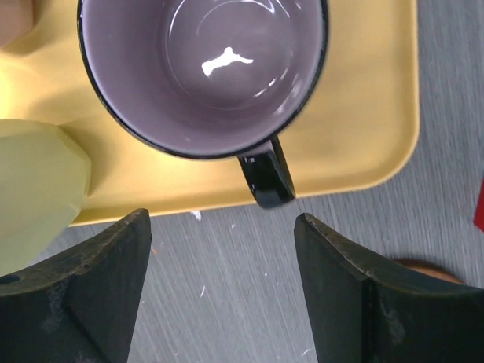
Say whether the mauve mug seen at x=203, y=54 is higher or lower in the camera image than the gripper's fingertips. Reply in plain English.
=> The mauve mug seen at x=203, y=54 is higher in the camera image.
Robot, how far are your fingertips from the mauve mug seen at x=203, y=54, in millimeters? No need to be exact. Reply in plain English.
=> 81 mm.
